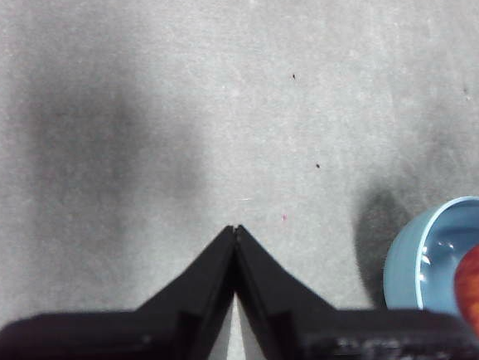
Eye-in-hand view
Getting the TCP in line with the apple at (473, 277) takes fourteen centimetres to the right and seven centimetres down.
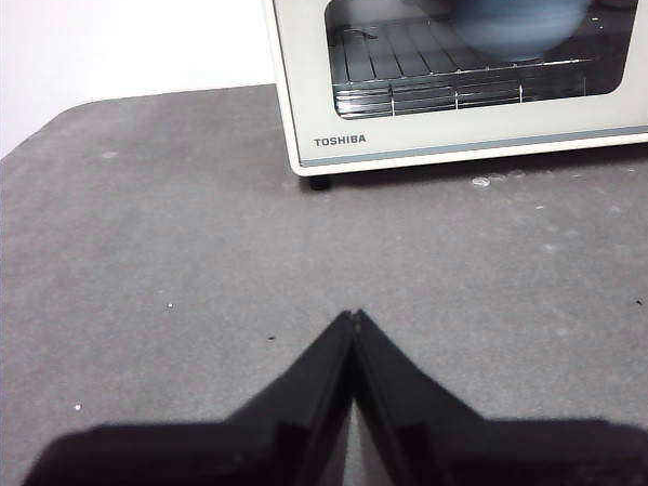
Getting the TCP in line with the blue bowl at (513, 26) takes twelve centimetres to the right and eight centimetres up.
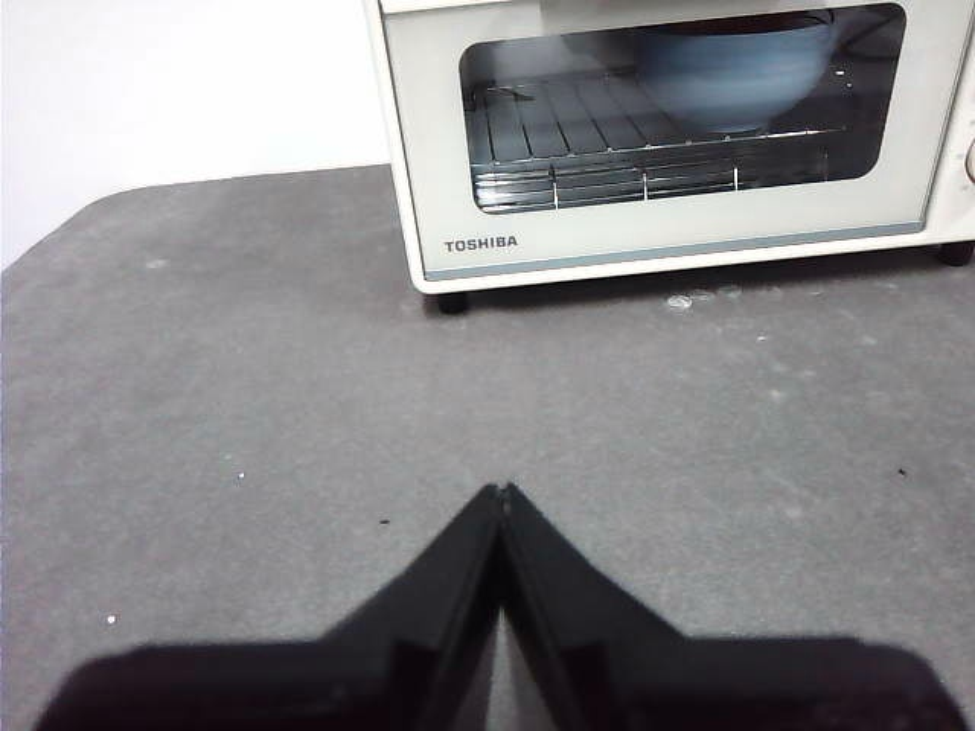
Getting the TCP in line with the blue bowl at (719, 82) takes twelve centimetres to the right and eight centimetres up.
